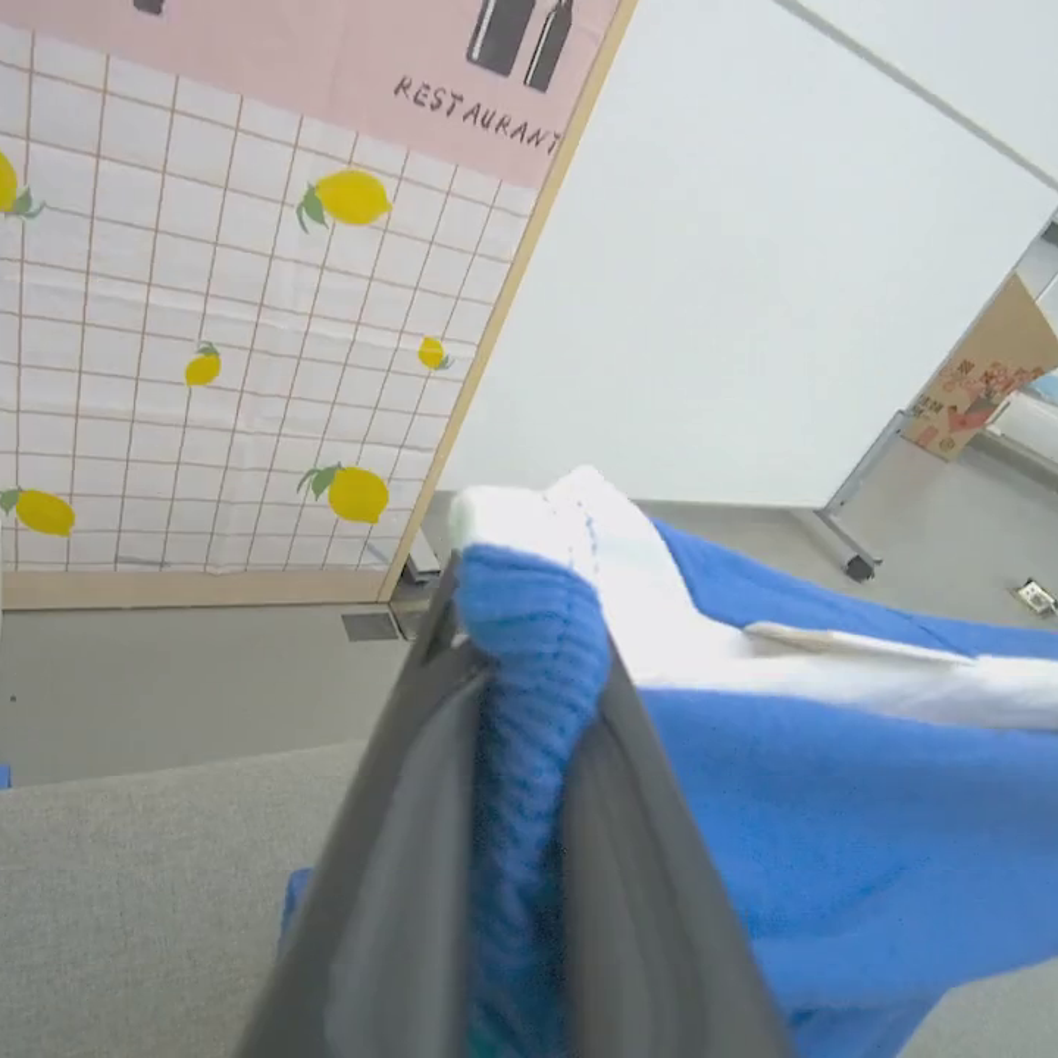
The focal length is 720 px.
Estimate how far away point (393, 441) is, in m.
0.850
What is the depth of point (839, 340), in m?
1.336
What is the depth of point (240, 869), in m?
0.358
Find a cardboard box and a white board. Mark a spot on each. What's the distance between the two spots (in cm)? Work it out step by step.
Cardboard box: pixel (1011, 350), depth ≈ 245.2 cm
White board: pixel (789, 229), depth ≈ 111.4 cm
Gap across the image ≈ 137.1 cm
Depth gap = 245.2 − 111.4 = 133.8 cm
Straight-line distance = √(gap across the image² + depth gap²) = √(137.1² + 133.8²) = 191.6 cm
